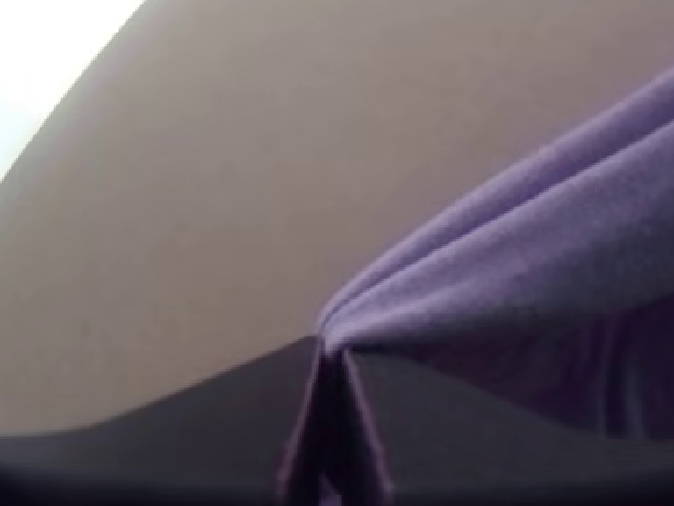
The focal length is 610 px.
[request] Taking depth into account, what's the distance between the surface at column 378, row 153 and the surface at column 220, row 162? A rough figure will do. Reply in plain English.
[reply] Straight-line distance, the surface at column 378, row 153 to the surface at column 220, row 162: 10 cm.
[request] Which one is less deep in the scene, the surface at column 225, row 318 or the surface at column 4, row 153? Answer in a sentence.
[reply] When the surface at column 225, row 318 and the surface at column 4, row 153 are compared by distance to the camera, the closer is the surface at column 225, row 318.
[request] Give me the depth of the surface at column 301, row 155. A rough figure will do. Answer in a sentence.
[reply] The surface at column 301, row 155 has a depth from the camera of 34 cm.
